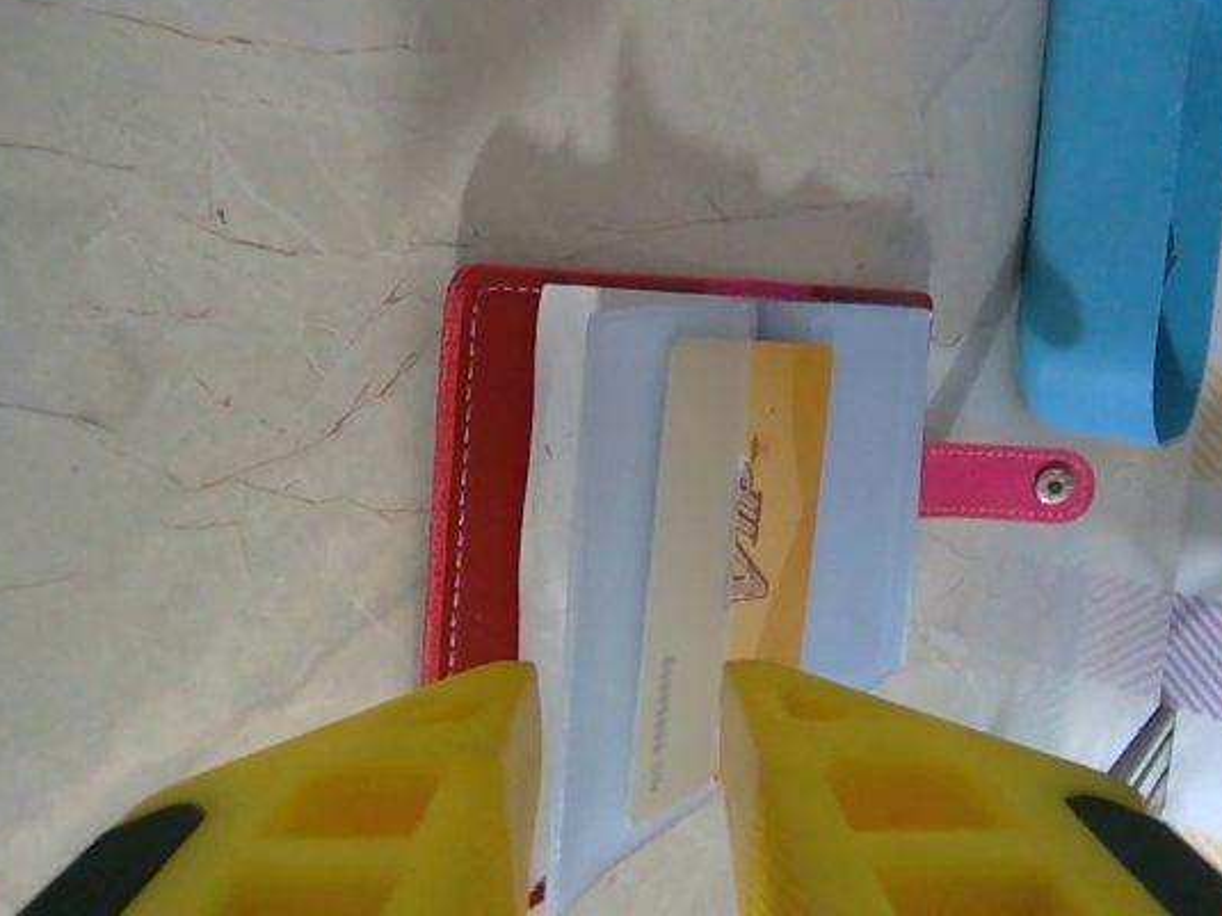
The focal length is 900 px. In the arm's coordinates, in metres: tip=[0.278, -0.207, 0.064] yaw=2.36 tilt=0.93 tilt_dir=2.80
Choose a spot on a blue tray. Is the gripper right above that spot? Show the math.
Blue tray: at (1138, 163)
Where the gripper would land: (367, 609)
Gap right in the picture ≈ 0.246 m
Gap up in the picture ≈ 0.078 m
Picture right, in the arm's axes = (cos(yaw), sin(yaw)) = (cos(2.36), sin(2.36)) = (-0.710, 0.704)
Picture up, in the arm's axes = (-sin(yaw), cos(yaw)) = (-0.704, -0.710)
Move = gap right * picture right + gap up * picture up = 0.246 * (-0.710, 0.704) + 0.078 * (-0.704, -0.710) = (-0.230, 0.118) m
Target = tip + move = (0.278, -0.207) + (-0.230, 0.118) = (0.048, -0.089) m
Length of the move = sqrt((-0.230)^2 + 0.118^2) = 0.259 m
Lined up (within 0.02 m)? 0.259 >= 0.02, so no
